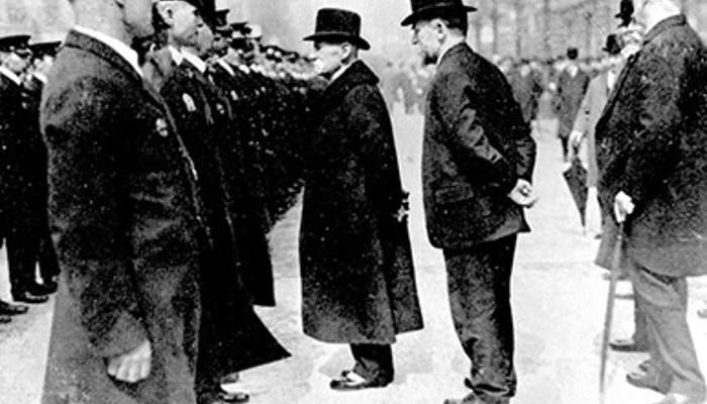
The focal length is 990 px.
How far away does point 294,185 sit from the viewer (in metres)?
13.6

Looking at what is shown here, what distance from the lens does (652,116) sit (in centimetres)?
404

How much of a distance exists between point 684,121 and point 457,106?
0.94m

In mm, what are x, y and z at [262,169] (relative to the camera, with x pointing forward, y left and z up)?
(8672, 802, 288)

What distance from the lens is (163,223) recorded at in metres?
2.56

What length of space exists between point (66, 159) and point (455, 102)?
2154mm

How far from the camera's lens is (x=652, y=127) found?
13.3 feet

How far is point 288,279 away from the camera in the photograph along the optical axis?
763 centimetres

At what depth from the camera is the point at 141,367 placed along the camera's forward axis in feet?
7.96

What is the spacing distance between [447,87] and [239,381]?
1.97 meters

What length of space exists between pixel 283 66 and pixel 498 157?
11023 millimetres

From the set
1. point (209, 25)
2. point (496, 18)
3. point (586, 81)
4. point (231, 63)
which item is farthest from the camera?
point (496, 18)

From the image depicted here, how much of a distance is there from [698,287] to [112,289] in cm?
535

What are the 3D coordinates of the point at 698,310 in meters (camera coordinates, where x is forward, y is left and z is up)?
(6.03, -2.10, -0.66)

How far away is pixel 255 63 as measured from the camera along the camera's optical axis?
11.3 m

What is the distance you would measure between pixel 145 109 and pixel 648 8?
8.41ft

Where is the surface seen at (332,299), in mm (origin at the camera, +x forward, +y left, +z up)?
(4855, 102, -479)

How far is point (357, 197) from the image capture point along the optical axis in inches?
189

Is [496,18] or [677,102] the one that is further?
[496,18]

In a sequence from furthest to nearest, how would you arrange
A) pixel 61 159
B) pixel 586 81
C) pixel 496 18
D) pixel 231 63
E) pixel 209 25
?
pixel 496 18 → pixel 586 81 → pixel 231 63 → pixel 209 25 → pixel 61 159

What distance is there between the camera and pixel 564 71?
51.8 ft

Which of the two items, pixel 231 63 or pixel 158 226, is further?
pixel 231 63

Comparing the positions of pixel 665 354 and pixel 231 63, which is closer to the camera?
pixel 665 354
